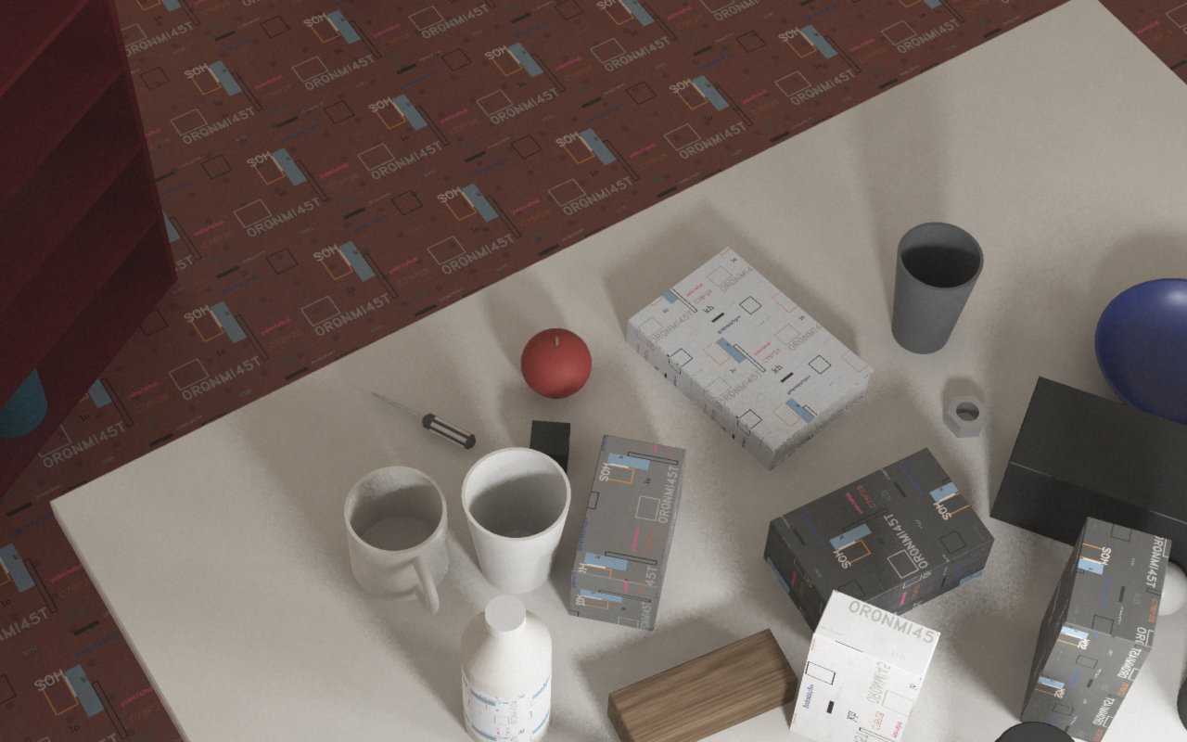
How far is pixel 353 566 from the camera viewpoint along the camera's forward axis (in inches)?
67.69

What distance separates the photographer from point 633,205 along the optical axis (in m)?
2.866

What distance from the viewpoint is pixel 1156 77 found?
207.8 cm

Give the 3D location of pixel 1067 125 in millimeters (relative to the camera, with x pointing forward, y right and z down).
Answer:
(2039, 463, -239)

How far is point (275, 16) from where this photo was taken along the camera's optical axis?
3.047 metres

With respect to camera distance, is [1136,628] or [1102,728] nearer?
[1136,628]

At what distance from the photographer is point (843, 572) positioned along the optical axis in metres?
1.681

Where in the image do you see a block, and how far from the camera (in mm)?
(552, 441), 1778 mm

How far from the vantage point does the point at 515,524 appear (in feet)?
5.756

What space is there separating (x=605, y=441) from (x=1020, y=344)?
41.7cm

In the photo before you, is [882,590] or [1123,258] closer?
[882,590]

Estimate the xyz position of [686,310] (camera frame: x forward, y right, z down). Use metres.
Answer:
(1.858, 0.083, -0.054)

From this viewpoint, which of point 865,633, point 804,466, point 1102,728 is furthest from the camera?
point 804,466

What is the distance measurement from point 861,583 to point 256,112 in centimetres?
153.7

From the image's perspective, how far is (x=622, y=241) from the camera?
1.943 m

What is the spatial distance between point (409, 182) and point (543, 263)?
0.987m

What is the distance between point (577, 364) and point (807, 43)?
1.367 metres

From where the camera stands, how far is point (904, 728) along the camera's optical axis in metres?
1.594
